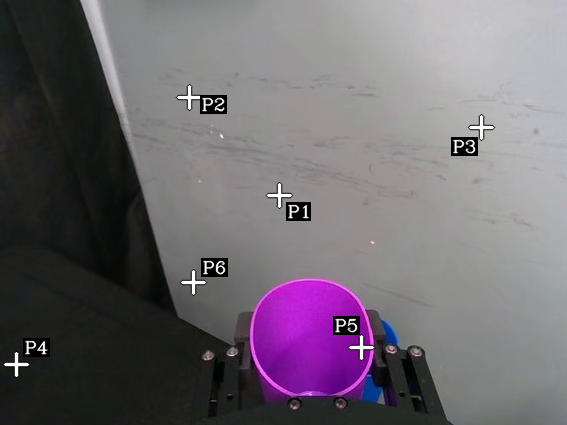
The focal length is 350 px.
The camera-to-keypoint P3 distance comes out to 42.0 cm.
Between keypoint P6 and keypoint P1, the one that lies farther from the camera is keypoint P6.
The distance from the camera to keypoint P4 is 43.3 cm.
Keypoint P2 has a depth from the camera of 68.6 cm.
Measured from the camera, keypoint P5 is 15.3 cm away.
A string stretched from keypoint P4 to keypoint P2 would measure 51.0 cm.
